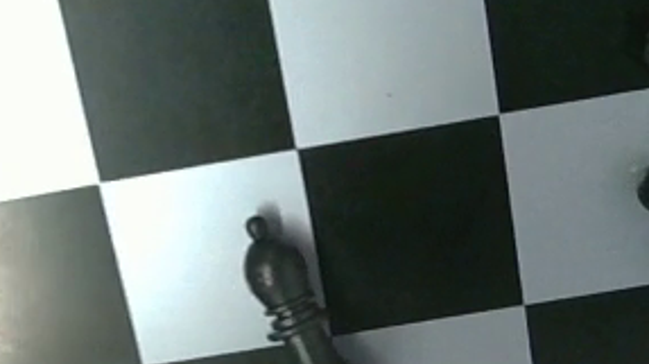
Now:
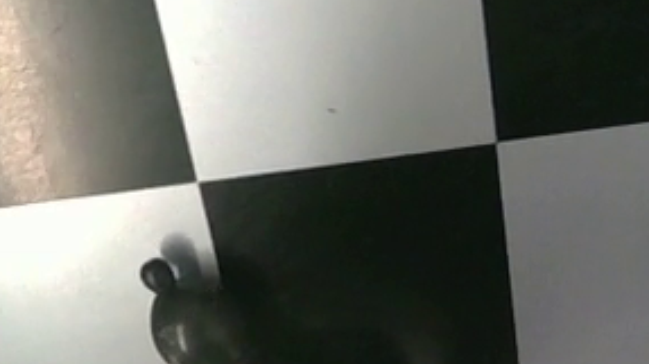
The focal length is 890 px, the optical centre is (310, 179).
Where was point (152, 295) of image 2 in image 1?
[250, 242]
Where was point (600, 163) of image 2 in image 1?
[567, 127]
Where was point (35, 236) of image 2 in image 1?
[176, 194]
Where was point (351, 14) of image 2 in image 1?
[402, 30]
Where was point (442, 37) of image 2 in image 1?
[461, 43]
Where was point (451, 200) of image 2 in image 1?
[469, 157]
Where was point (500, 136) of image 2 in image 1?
[501, 110]
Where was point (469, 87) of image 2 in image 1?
[479, 76]
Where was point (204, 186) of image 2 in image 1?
[301, 152]
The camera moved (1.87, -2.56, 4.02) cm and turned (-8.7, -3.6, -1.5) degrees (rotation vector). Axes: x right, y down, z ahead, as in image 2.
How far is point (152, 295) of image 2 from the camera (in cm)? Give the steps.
Same point in image 1: (250, 242)
Lens distortion: small
Corrected for the turn = (250, 242) rotated by (8.7, 3.6, 1.5) degrees = (306, 106)
Parallax in y = 106 - 295 = -189 px
Pixels from centre = 106 - 179 = -73 px
Depth = (focal length * move down - pixels from centre * move ahead) / parallax = (890 * (-2.56) - (-73) * 4.02) / (-189) = (-2278.4 - (-293.46)) / (-189) = -1984.94 / (-189) = 10.5 cm
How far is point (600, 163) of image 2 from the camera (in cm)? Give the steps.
Same point in image 1: (567, 127)
Lens distortion: small
Corrected for the turn = (567, 127) rotated by (8.7, 3.6, 1.5) degrees = (638, -6)
Parallax in y = -6 - 163 = -169 px
Pixels from centre = -6 - 179 = -185 px
Depth = (focal length * move down - pixels from centre * move ahead) / parallax = (890 * (-2.56) - (-185) * 4.02) / (-169) = (-2278.4 - (-743.7)) / (-169) = -1534.7 / (-169) = 9.1 cm
